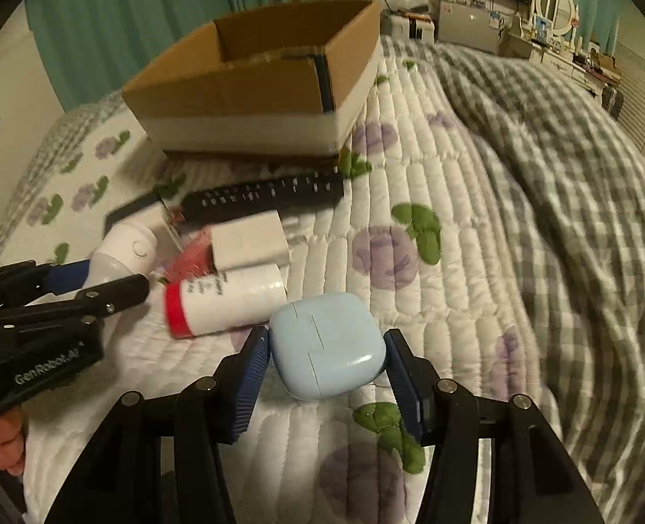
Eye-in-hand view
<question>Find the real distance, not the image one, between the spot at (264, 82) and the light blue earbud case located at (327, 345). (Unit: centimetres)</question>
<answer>About 15.9cm.</answer>
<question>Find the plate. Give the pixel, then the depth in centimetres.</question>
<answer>I don't see any plate in this image.</answer>
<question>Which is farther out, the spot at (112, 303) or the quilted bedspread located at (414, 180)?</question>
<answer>The quilted bedspread located at (414, 180) is further.</answer>
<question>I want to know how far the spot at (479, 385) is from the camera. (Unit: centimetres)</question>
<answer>I'd say 11.4cm.</answer>
